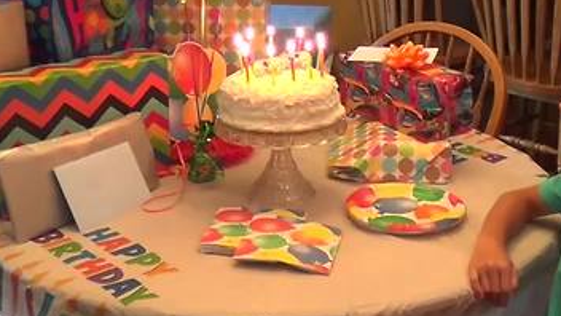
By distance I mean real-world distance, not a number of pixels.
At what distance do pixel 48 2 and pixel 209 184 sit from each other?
43cm

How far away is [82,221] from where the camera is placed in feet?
4.64

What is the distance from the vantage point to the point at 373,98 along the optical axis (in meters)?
1.81

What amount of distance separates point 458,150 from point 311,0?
2340mm

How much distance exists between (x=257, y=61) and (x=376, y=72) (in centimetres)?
30

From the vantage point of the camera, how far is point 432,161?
5.25ft

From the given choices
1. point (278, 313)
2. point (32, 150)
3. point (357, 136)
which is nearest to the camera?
point (278, 313)

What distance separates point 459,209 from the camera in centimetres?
144

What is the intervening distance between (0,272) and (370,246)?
22.0 inches

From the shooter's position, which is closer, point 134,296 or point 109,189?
point 134,296

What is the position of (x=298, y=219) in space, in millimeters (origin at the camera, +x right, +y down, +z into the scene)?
(30, 101, 1428)

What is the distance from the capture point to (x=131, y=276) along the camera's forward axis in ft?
4.12

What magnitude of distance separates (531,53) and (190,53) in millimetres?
1518

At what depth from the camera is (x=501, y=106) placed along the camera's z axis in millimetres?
1943

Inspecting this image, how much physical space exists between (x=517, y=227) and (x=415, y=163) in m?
0.25

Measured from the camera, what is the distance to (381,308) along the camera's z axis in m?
1.16

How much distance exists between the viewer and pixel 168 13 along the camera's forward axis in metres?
1.77

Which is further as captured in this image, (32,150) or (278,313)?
(32,150)

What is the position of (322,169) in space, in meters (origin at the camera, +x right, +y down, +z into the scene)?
(0.08, 0.02, 1.68)

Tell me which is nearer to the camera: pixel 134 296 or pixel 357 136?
pixel 134 296

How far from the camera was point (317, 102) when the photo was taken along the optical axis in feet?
4.63

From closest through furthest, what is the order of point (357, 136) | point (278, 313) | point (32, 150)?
1. point (278, 313)
2. point (32, 150)
3. point (357, 136)

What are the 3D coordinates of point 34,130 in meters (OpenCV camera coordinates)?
(-0.40, -0.05, 1.41)
